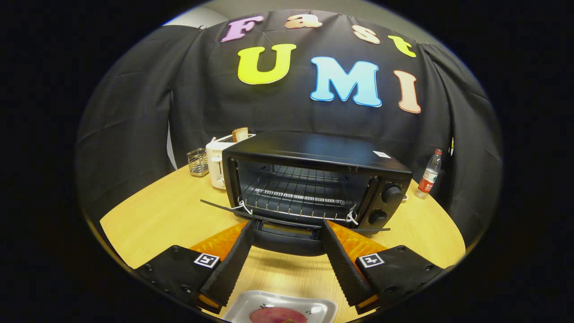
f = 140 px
Operator: Give a pixel on the white pop-up toaster, and its distance along the optical axis in centimetres. (Use "None" if it's out of view.)
Robot: (218, 163), 37.2 cm
Operator: Please tell me the depth of the spot at (296, 216) as seen from the camera. In centimetres, please.
Robot: 27.0
Operator: Check: the spot at (181, 218) nearer than 14 cm to camera? Return a boolean.
Robot: False
